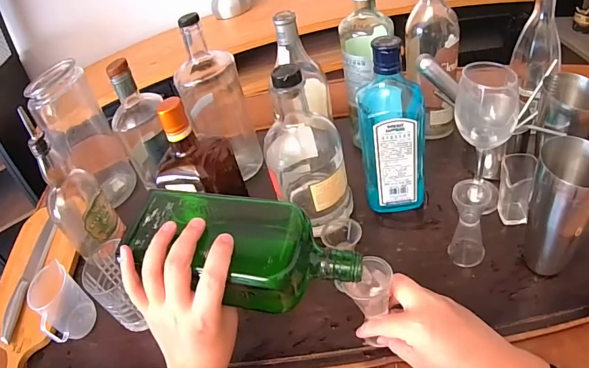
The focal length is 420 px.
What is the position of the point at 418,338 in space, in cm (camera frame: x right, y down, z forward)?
(10.5, 13.3, 32.9)

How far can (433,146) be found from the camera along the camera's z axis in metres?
0.631

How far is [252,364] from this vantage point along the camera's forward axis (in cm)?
43.8

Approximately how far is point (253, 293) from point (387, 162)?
0.239 m

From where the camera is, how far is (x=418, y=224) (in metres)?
0.533

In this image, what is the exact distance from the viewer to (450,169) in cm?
59.7

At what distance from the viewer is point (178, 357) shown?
343 millimetres

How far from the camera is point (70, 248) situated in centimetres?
60.8

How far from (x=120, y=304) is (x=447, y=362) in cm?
38.1

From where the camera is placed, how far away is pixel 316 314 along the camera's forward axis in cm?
46.2

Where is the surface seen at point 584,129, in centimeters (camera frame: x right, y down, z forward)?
(35.0, -8.1, 42.0)

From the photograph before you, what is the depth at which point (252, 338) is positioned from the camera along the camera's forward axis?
18.34 inches

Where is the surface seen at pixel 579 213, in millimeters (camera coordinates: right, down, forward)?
(286, 23, 349)

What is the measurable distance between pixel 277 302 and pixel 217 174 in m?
0.248

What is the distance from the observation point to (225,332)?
0.356 meters
